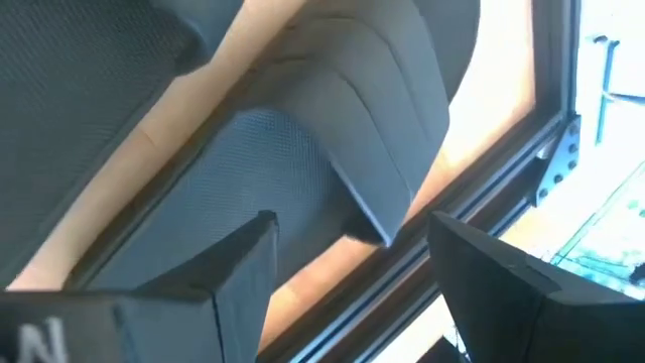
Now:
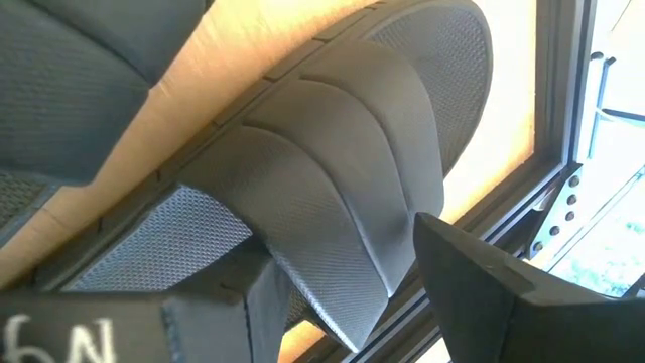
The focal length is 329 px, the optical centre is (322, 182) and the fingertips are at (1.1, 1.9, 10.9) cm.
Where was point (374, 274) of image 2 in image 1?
[403, 174]
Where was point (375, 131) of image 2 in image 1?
[386, 55]
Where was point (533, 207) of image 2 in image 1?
[536, 155]
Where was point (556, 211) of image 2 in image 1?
[558, 159]
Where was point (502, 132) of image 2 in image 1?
[504, 84]
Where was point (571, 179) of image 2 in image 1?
[571, 128]
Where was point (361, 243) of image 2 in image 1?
[388, 154]
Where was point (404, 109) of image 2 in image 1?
[409, 34]
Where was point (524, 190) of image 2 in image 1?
[527, 138]
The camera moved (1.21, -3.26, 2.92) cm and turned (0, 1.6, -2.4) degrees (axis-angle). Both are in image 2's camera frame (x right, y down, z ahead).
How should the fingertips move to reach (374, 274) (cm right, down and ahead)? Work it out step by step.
Match in image 1: (403, 174)
Lens distortion: small
With the camera's turn undone = (403, 174) rotated by (0, -1.6, 2.4) degrees = (394, 177)
Shift in y = 177 - 274 = -97 px
Pixels from centre = 177 - 182 = -5 px
Depth = (focal length * move down - pixels from centre * move ahead) / shift = (329 * (-3.26) - (-5) * 2.92) / (-97) = (-1072.54 - (-14.6)) / (-97) = -1057.94 / (-97) = 10.9 cm
Right of the camera = (x - centre x) * depth / focal length = (374 - 322) * 10.9 / 329 = 1.7 cm
Down from the camera = (y - centre y) * depth / focal length = (274 - 182) * 10.9 / 329 = 3.0 cm
Offset = (right, down, depth) - fingertips = (1.7, 3.0, 10.9) - (1.1, 1.9, 10.9) = (0.6, 1.1, 0.0) cm
Between the fingers? maybe
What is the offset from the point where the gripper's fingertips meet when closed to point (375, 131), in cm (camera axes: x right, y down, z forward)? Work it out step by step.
Match in image 1: (386, 55)
Lens distortion: small
With the camera's turn undone = (386, 55) rotated by (0, -1.6, 2.4) degrees = (382, 58)
Shift in y = 58 - 131 = -73 px
Pixels from centre = 58 - 182 = -124 px
Depth = (focal length * move down - pixels from centre * move ahead) / shift = (329 * (-3.26) - (-124) * 2.92) / (-73) = (-1072.54 - (-362.08)) / (-73) = -710.46 / (-73) = 9.7 cm
Right of the camera = (x - centre x) * depth / focal length = (375 - 322) * 9.7 / 329 = 1.6 cm
Down from the camera = (y - centre y) * depth / focal length = (131 - 182) * 9.7 / 329 = -1.5 cm
Offset = (right, down, depth) - fingertips = (1.6, -1.5, 9.7) - (1.1, 1.9, 10.9) = (0.5, -3.4, -1.2) cm
Between the fingers? no
